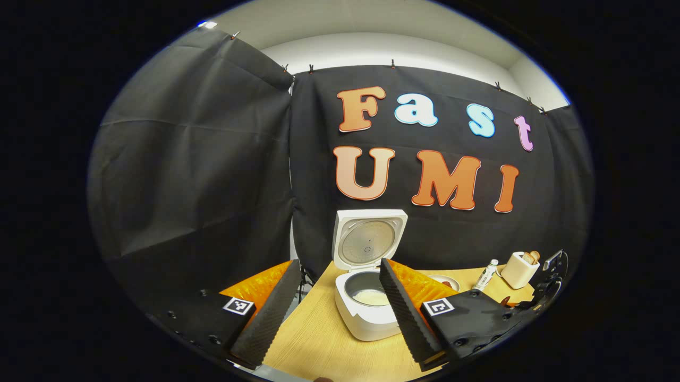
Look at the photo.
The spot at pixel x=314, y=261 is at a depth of 40.9in.
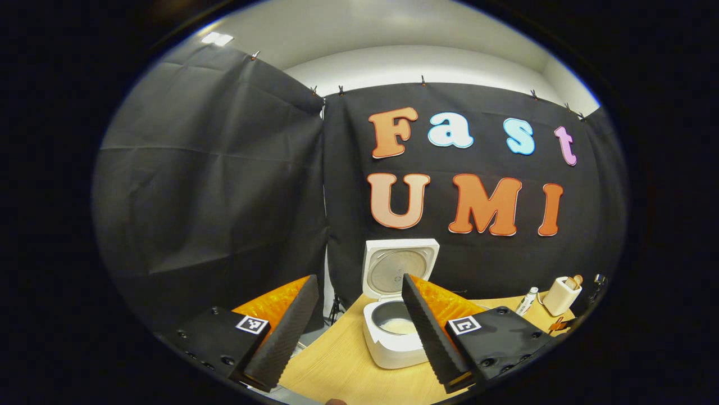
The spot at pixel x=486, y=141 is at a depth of 26.5in.
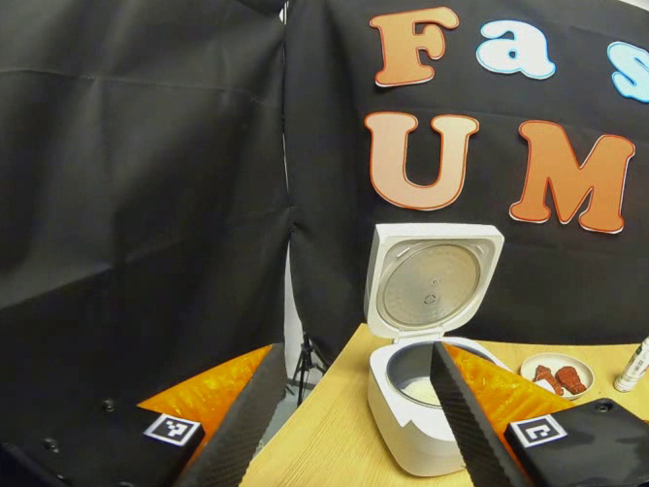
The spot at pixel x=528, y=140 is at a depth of 25.2in.
